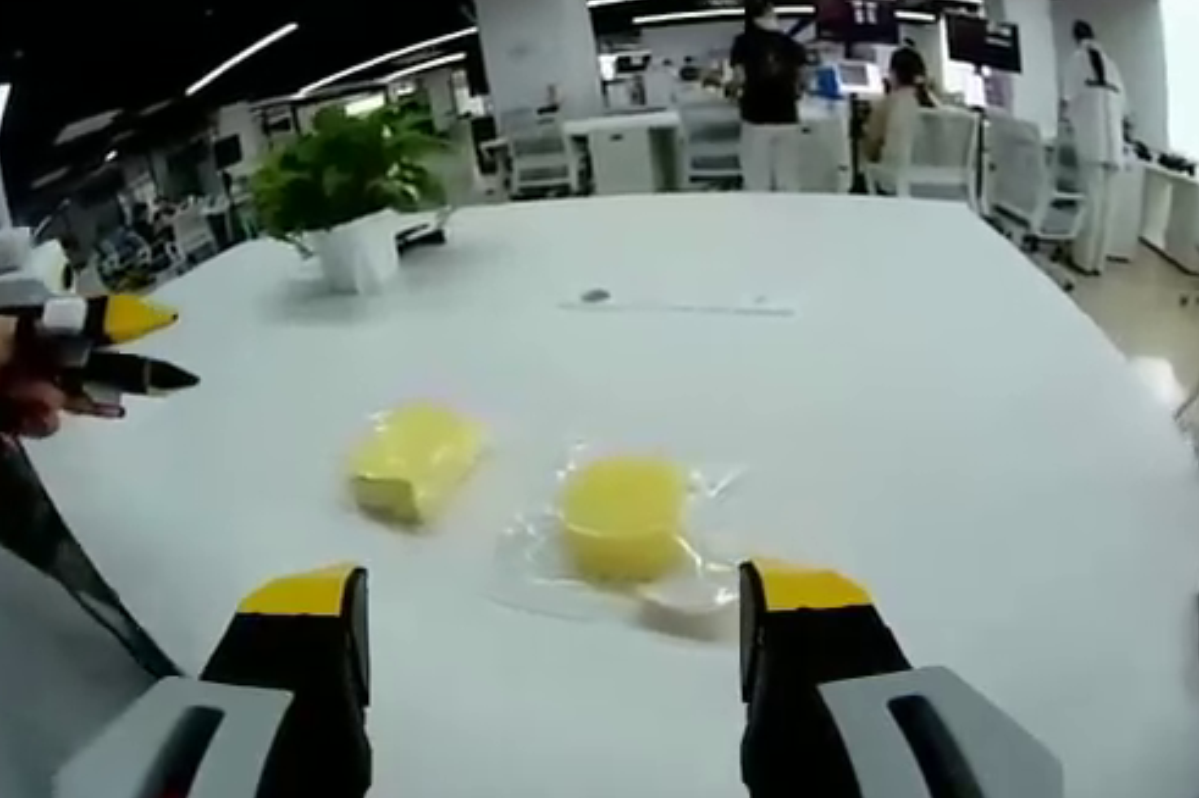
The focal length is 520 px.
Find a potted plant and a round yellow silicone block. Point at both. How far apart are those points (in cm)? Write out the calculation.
Potted plant: at (330, 189), depth ≈ 72.9 cm
Round yellow silicone block: at (623, 501), depth ≈ 29.9 cm
Offset in the image plane ≈ 51.6 cm
Depth offset = 72.9 - 29.9 = 43.0 cm
Total distance = √(offset in the image plane² + depth offset²) = √(51.6² + 43.0²) = 67.2 cm
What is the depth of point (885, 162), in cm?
210.3
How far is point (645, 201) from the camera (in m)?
1.12
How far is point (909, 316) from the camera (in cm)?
49.0
